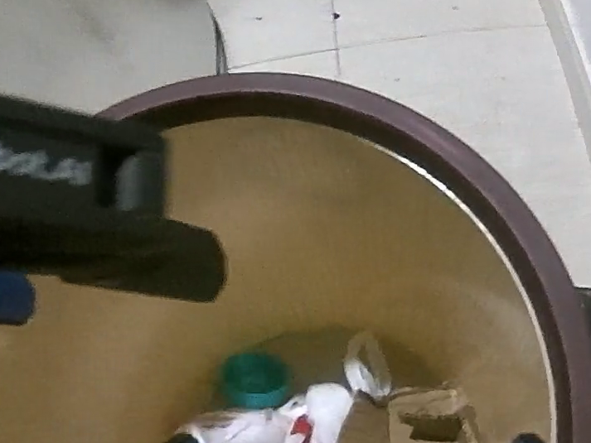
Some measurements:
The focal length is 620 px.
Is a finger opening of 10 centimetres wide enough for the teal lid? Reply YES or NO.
YES.
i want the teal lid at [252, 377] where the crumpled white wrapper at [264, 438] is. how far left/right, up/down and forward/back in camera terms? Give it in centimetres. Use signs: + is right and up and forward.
(0.8, -3.9, -0.7)
